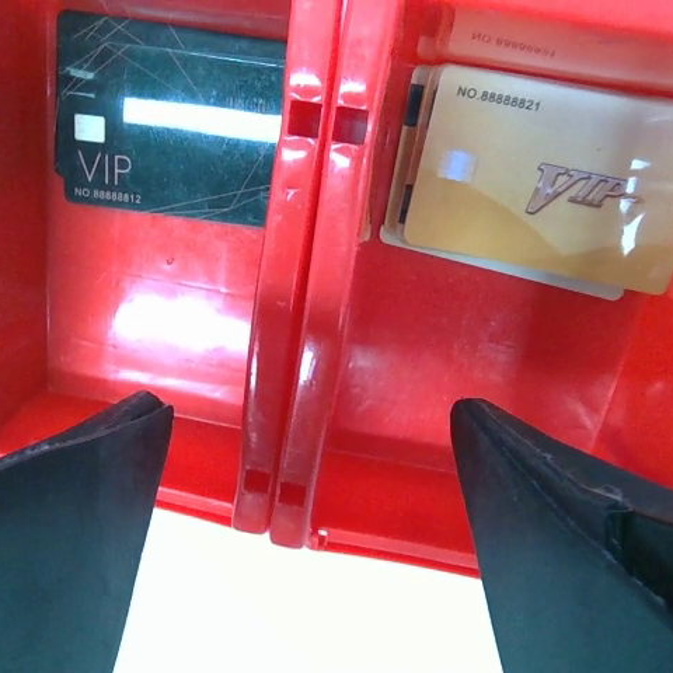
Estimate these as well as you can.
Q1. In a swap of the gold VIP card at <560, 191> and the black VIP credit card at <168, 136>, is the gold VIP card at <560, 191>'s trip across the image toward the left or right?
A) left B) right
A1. A

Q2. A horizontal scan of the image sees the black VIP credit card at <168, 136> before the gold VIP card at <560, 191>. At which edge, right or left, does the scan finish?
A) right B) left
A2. A

